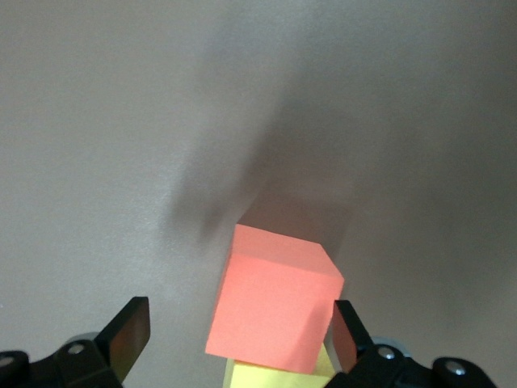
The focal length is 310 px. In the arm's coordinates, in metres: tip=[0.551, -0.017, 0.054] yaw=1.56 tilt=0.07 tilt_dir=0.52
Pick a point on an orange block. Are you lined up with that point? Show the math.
Orange block: at (280, 287)
Going straight down, the gripper lands at: (241, 313)
Gap right in the image ≈ 0.021 m
Gap up in the image ≈ 0.014 m
Image right, in the arm's axes = (cos(yaw), sin(yaw)) = (cos(1.56), sin(1.56)) = (0.011, 1.000)
Image up, in the arm's axes = (-sin(yaw), cos(yaw)) = (-1.000, 0.011)
Move = gap right × image right + gap up × image up = 0.021 × (0.011, 1.000) + 0.014 × (-1.000, 0.011) = (-0.014, 0.021) m
New position = tip + move = (0.551, -0.017) + (-0.014, 0.021) = (0.537, 0.004) m
Distance to move = √((-0.014)² + 0.021²) = 0.025 m
Lined up (within 0.02 m)? 0.025 ≥ 0.02, so no
